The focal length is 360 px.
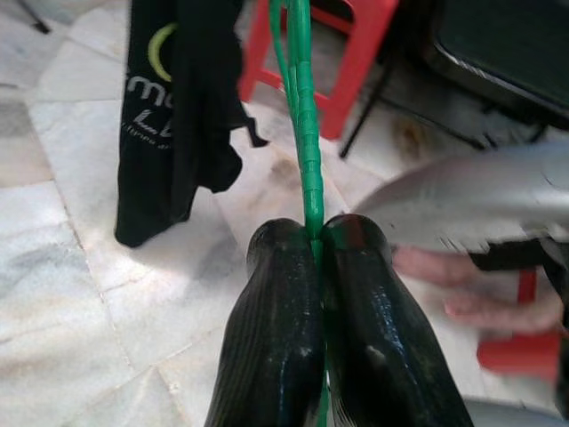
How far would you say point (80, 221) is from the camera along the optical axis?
79.4cm

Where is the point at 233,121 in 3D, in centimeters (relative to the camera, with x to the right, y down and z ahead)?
(-6.9, -11.3, 44.6)

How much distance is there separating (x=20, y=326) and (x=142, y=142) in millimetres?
487

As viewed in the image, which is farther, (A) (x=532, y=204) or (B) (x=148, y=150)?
(B) (x=148, y=150)

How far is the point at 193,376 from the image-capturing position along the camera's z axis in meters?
0.74

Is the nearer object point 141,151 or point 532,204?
point 532,204

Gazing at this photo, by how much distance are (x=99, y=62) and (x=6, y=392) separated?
0.79 m

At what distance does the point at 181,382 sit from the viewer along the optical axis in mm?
730

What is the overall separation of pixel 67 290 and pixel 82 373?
0.17 meters

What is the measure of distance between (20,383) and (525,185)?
0.85 metres

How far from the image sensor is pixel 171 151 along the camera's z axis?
517 mm

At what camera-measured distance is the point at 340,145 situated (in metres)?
1.05

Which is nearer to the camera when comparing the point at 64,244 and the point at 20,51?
the point at 64,244

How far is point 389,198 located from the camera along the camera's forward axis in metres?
0.42

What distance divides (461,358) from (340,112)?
691mm

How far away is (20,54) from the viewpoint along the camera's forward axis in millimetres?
916

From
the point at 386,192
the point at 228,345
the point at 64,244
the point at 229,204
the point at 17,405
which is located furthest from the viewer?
the point at 229,204

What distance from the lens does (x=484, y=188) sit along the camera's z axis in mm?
318

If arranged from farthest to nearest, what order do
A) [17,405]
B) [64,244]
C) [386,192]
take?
[64,244]
[17,405]
[386,192]

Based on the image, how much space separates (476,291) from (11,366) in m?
1.04

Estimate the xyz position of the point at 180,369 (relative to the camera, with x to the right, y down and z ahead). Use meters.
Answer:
(-0.223, 0.325, 0.739)

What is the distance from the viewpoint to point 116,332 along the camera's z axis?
0.73 meters

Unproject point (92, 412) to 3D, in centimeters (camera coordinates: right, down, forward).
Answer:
(-37.1, 37.7, 67.2)
